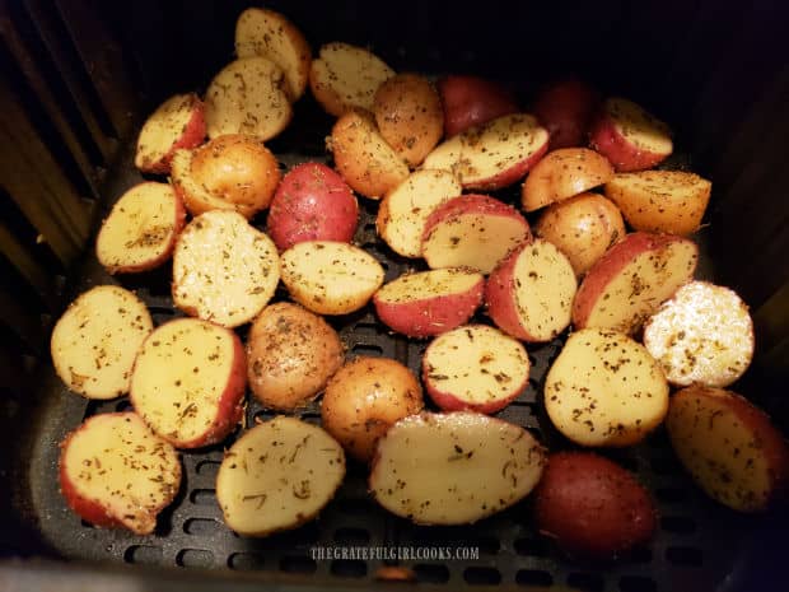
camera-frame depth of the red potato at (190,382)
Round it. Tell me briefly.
Approximately 16 inches.

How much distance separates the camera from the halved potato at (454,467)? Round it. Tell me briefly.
About 15 inches from the camera.

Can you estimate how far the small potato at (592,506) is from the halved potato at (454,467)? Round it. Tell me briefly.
About 2 inches, straight-line.

